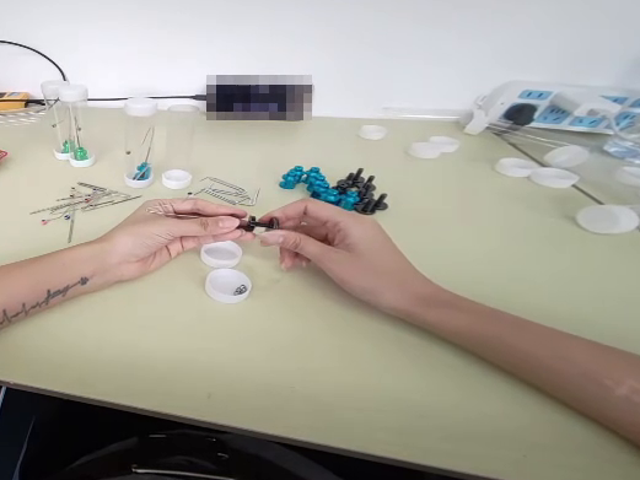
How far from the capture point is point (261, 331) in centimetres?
30.5

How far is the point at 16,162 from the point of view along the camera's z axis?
394mm

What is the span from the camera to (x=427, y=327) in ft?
1.12

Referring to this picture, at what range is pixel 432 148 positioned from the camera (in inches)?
24.85

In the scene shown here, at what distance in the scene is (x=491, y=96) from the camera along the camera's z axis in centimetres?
71.5

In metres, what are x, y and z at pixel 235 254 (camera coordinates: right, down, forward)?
(-0.069, 0.020, 0.373)

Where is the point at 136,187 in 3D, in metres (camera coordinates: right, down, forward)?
(-0.192, -0.075, 0.418)

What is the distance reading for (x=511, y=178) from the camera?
615 mm

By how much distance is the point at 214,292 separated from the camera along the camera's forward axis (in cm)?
32.4

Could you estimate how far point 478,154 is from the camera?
0.66 meters

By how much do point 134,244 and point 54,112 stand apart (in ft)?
1.30

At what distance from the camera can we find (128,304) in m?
0.29

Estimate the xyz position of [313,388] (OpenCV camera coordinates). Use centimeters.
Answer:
(-0.8, 12.1, 29.1)
